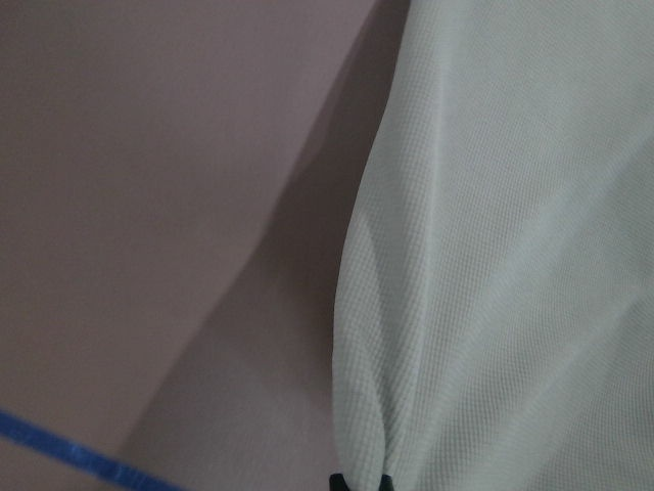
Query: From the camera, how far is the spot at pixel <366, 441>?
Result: Measured from the camera, the spot at pixel <366, 441> is 5.8 in away.
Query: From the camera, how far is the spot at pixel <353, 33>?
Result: Measured from the camera, the spot at pixel <353, 33> is 9.3 in away.
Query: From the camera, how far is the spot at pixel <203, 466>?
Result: Measured from the camera, the spot at pixel <203, 466> is 8.8 in away.
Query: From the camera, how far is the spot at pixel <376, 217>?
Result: Measured from the camera, the spot at pixel <376, 217> is 7.3 in away.
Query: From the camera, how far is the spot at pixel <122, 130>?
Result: Measured from the camera, the spot at pixel <122, 130> is 8.2 in away.
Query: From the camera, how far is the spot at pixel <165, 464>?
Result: Measured from the camera, the spot at pixel <165, 464> is 8.6 in away.
